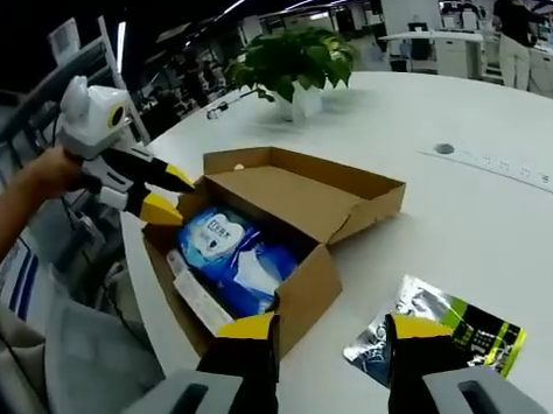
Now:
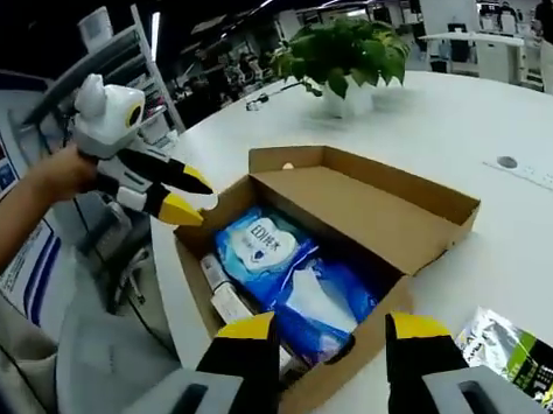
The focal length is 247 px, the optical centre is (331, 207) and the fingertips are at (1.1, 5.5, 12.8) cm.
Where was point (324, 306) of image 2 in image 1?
[262, 278]
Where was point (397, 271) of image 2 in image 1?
[317, 242]
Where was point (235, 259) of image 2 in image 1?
[194, 251]
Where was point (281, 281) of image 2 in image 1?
[230, 263]
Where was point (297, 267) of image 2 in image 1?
[242, 249]
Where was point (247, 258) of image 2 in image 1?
[204, 248]
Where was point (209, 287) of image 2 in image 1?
[173, 275]
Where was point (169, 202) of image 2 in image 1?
[149, 201]
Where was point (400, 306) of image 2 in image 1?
[322, 272]
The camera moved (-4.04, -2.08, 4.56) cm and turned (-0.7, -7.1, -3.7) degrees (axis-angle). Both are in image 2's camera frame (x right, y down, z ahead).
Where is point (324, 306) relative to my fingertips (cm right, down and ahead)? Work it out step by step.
Match in image 1: (262, 278)
Lens distortion: small
Without the rotation = (262, 278) rotated by (0.7, 7.1, 3.7) degrees = (290, 269)
Disparity in y = 269 - 306 = -37 px
Pixels from centre = 269 - 207 = 62 px
Depth = (focal length * move down - pixels from centre * move ahead) / disparity = (247 * (-2.08) - 62 * 4.56) / (-37) = (-513.76 - 282.72) / (-37) = -796.48 / (-37) = 21.5 cm
Right of the camera ~ -0.6 cm
Down from the camera ~ 9.1 cm
From the fingertips = (right, down, depth) - fingertips = (-0.6, 9.1, 21.5) - (1.1, 5.5, 12.8) = (-1.7, 3.6, 8.7) cm
If I closed now, would that point be between the fingertips? no
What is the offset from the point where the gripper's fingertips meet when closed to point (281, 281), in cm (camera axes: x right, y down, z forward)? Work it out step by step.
Match in image 1: (230, 263)
Lens distortion: small
Without the rotation = (230, 263) rotated by (0.7, 7.1, 3.7) degrees = (261, 252)
Disparity in y = 252 - 281 = -29 px
Pixels from centre = 252 - 207 = 45 px
Depth = (focal length * move down - pixels from centre * move ahead) / disparity = (247 * (-2.08) - 45 * 4.56) / (-29) = (-513.76 - 205.2) / (-29) = -718.96 / (-29) = 24.8 cm
Right of the camera ~ -5.2 cm
Down from the camera ~ 7.8 cm
From the fingertips = (right, down, depth) - fingertips = (-5.2, 7.8, 24.8) - (1.1, 5.5, 12.8) = (-6.3, 2.3, 12.0) cm
If I closed now, would that point be between the fingertips? no
